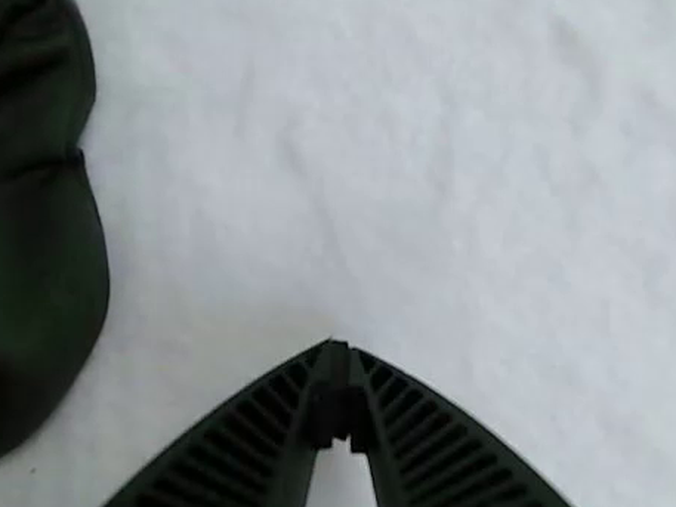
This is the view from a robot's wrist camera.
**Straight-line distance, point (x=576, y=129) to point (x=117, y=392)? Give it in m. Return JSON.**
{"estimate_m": 0.107}

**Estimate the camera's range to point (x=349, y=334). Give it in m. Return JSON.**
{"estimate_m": 0.135}

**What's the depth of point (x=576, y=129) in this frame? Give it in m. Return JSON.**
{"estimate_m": 0.128}

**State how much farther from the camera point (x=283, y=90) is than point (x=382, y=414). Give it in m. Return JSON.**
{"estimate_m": 0.034}

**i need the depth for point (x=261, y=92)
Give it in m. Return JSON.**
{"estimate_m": 0.138}

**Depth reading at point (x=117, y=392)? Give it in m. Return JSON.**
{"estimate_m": 0.143}

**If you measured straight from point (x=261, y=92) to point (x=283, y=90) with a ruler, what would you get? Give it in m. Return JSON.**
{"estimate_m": 0.005}

